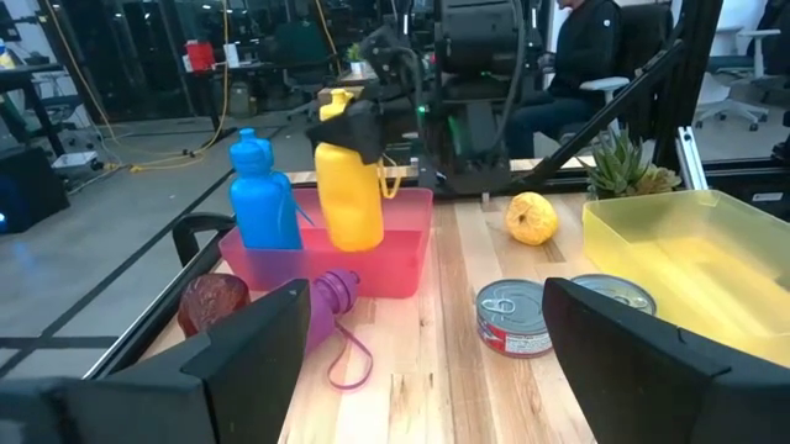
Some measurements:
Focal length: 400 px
(1) Which way to the purple bottle from the tool tip, left or right? Answer in JSON.
Solution: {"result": "left"}
(2) Along the approach direction, how far is the purple bottle past the fingertips? Report lengths in millimetres. No need to be exact. Answer in JSON.
Solution: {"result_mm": 270}
